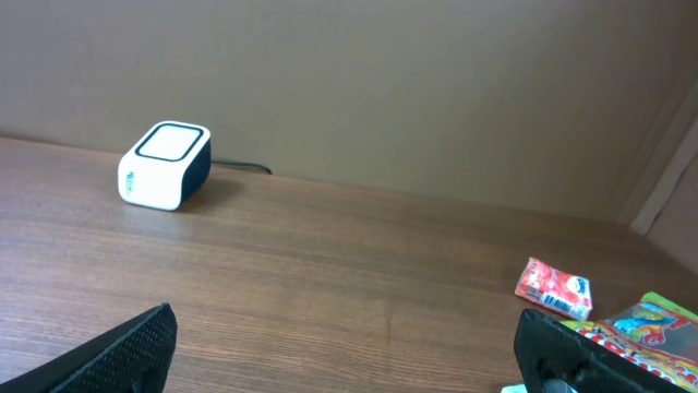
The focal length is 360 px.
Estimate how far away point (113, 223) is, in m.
0.43
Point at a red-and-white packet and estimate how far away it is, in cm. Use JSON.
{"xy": [551, 288], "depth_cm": 39.9}
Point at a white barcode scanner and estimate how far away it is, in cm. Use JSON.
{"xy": [166, 164], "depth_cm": 46.2}
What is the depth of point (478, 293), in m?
0.41
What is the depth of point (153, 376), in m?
0.09
